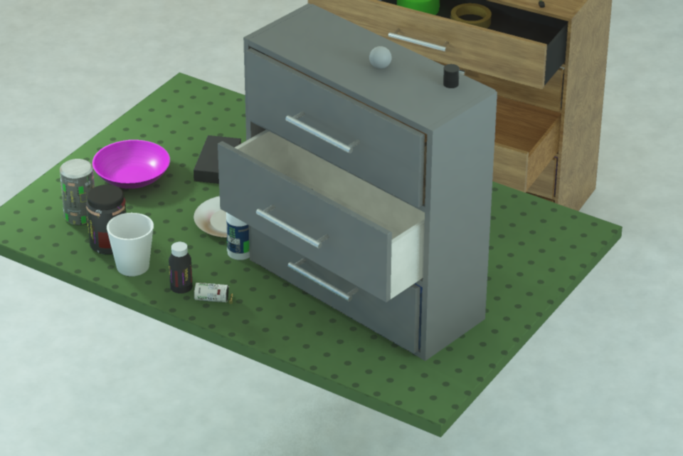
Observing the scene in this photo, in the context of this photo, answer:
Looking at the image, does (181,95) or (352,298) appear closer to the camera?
(352,298)

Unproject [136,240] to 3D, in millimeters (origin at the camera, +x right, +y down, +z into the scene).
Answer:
(-394, 24, 4066)

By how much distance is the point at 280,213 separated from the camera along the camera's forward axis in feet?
12.714

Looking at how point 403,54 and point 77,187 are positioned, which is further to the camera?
point 77,187

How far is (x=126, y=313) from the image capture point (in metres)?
5.142

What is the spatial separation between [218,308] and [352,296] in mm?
269

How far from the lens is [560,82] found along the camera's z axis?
200.72 inches

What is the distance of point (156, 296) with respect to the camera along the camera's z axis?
4077 millimetres

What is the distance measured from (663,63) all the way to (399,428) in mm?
1777

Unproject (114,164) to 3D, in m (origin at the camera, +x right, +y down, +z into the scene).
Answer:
(-0.473, -0.133, 4.428)

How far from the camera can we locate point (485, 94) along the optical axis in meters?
3.720

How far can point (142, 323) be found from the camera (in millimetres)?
5110

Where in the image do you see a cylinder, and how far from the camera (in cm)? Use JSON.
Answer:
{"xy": [451, 75], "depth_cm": 372.1}

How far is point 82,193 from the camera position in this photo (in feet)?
13.841

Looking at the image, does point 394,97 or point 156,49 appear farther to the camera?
point 156,49

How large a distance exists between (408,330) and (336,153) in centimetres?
35.6

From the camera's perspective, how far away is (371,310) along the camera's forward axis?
394.8cm

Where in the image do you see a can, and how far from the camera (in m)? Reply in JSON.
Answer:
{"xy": [76, 189], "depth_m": 4.210}

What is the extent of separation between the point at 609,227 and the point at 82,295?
1510 mm
